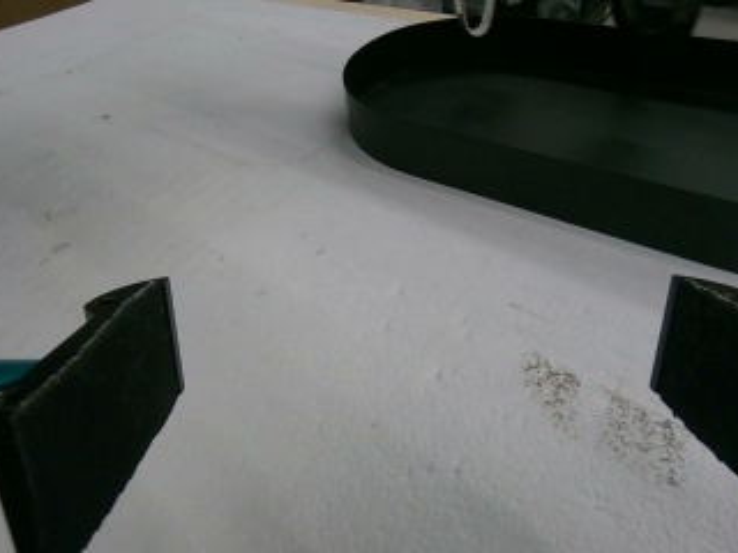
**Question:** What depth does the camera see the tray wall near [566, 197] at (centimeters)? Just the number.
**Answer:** 21.5

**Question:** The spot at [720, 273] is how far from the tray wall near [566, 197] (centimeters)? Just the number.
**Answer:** 6.4

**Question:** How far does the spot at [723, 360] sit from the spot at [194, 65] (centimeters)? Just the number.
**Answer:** 42.0

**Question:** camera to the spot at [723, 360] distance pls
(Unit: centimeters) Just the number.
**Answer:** 7.5

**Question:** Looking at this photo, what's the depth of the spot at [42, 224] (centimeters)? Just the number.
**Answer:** 25.3

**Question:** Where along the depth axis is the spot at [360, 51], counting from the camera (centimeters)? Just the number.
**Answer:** 30.6

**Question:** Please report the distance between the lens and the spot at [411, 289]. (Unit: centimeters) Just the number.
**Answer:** 20.0

